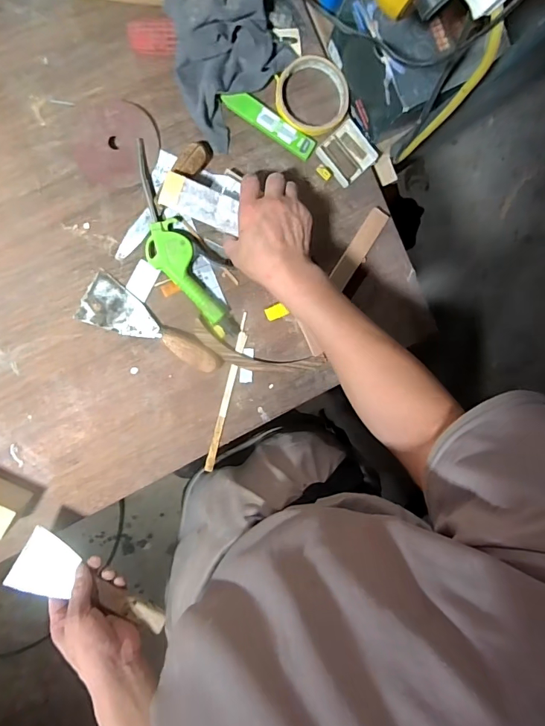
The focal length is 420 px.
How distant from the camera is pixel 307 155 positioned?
52.7 cm

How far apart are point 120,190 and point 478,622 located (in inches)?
20.98

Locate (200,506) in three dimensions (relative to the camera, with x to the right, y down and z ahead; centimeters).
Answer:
(-9.2, 18.5, 53.3)

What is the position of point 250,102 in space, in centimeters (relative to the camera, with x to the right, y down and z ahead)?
(-2.7, -31.8, 50.7)

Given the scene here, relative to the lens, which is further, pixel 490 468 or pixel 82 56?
pixel 82 56

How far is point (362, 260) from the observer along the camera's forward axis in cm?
55.0

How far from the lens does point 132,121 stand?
1.628ft

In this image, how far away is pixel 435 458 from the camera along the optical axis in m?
0.345

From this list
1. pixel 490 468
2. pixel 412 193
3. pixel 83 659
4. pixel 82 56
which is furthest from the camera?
pixel 412 193

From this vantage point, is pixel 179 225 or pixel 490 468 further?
pixel 179 225

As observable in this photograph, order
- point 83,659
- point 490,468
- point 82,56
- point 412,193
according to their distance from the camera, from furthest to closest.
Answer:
1. point 412,193
2. point 82,56
3. point 83,659
4. point 490,468

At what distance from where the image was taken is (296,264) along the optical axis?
439mm

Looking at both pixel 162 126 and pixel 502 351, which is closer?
pixel 162 126

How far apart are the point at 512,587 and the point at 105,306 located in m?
0.492

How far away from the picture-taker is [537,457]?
272mm

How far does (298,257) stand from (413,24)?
0.262 metres

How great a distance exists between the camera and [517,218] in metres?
1.543

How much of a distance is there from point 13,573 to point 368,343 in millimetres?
501

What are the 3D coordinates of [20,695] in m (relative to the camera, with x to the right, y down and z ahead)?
(-0.916, 1.209, 1.513)

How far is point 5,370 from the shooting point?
0.521m

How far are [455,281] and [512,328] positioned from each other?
265 millimetres

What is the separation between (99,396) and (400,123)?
53.1cm

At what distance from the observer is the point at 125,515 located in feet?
4.811
